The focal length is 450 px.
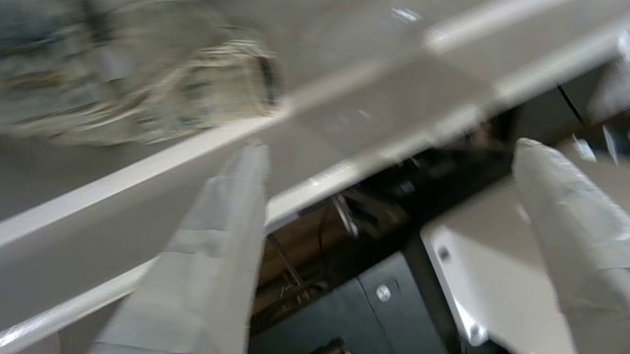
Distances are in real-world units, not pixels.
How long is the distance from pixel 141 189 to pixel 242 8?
0.630ft

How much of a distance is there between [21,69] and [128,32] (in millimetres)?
52

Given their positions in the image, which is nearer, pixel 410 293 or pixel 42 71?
pixel 42 71

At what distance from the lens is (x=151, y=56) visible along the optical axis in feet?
0.812

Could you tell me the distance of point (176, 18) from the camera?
0.250 m

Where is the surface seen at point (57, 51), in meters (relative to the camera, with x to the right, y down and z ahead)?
(-0.124, -0.061, 0.230)

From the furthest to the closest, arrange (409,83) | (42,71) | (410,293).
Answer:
(410,293)
(409,83)
(42,71)

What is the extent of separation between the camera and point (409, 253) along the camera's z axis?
1.327ft

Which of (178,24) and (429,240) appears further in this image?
(429,240)

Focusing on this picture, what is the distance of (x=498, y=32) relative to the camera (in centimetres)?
31.5

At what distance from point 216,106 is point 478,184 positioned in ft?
0.926

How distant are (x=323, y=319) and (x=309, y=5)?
0.262 metres

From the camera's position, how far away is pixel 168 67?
0.253 m

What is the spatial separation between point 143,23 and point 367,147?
14.1cm

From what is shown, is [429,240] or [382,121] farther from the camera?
[429,240]

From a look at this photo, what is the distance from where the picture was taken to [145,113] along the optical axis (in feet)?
0.884

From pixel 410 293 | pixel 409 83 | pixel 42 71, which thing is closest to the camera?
pixel 42 71

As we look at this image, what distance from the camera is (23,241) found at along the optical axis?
10.20 inches

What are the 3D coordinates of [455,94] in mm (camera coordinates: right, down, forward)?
(93, -54, 289)

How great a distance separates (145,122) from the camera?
272 mm

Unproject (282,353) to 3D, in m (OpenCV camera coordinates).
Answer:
(-0.025, 0.143, 0.364)

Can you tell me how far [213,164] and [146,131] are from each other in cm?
4.3

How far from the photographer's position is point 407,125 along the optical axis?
0.281m
